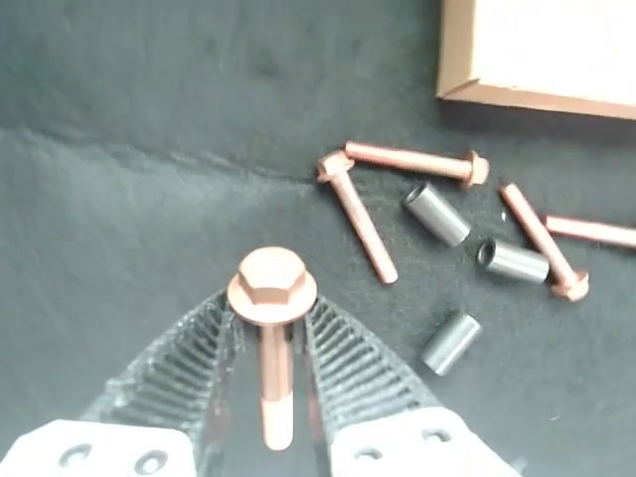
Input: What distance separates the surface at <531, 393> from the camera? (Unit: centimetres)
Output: 26
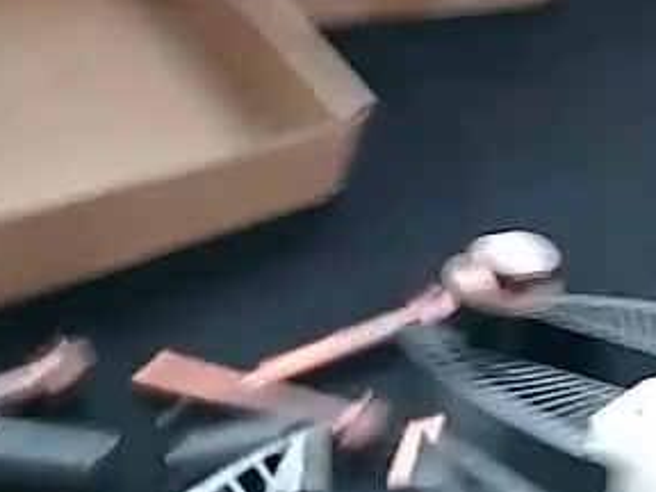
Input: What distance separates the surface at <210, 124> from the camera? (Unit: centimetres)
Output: 40
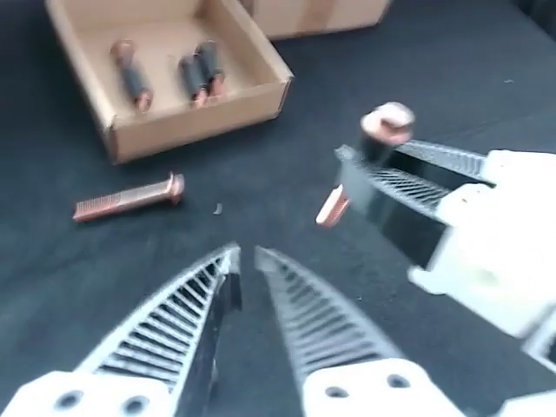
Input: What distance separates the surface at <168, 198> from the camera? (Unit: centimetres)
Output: 28
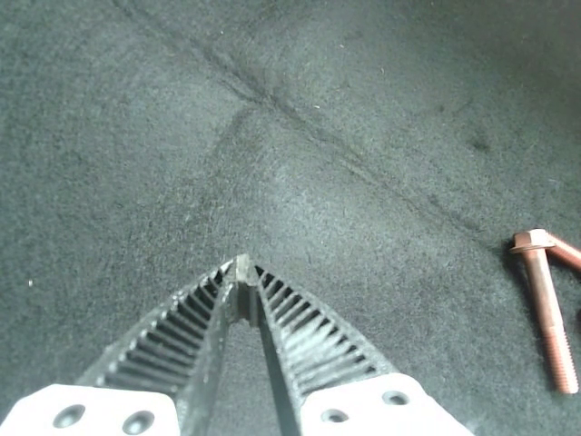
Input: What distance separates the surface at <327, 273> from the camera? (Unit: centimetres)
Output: 17
